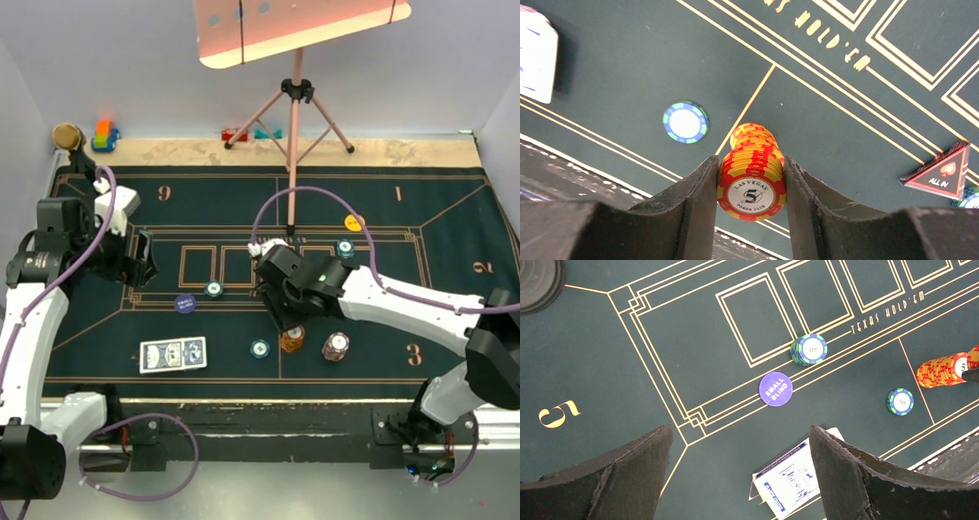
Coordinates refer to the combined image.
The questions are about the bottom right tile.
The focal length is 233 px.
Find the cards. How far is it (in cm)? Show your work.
Location: (791, 481)
Edge pixels: (779, 459), (807, 501)
Span in pixels = sqrt((807 - 779)^2 + (501 - 459)^2) = 50 px
True span: about 7.0 cm
Distance from the camera = focal length * true span / span in pixels = 233 * 7.0 / 50 = 32.6 cm
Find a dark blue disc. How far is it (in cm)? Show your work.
Location: (776, 389)
Edge pixels: (769, 373), (782, 405)
Span in pixels = sqrt((782 - 769)^2 + (405 - 373)^2) = 35 px
True span: about 4.8 cm
Distance from the camera = focal length * true span / span in pixels = 233 * 4.8 / 35 = 32.0 cm
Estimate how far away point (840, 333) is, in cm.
33.4
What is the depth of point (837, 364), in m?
0.335
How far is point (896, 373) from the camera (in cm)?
34.9
